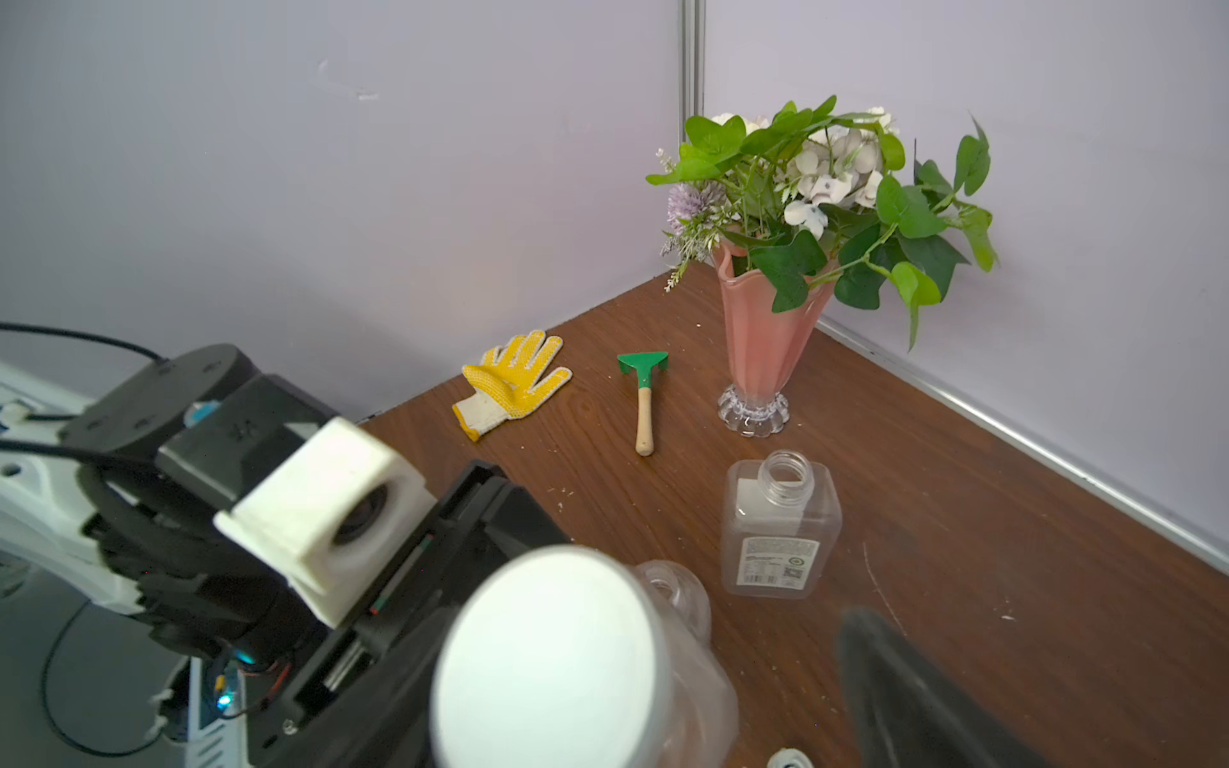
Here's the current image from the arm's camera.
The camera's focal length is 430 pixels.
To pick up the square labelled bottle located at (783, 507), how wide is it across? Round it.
9 centimetres
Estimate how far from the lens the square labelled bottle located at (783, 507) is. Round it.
33 centimetres
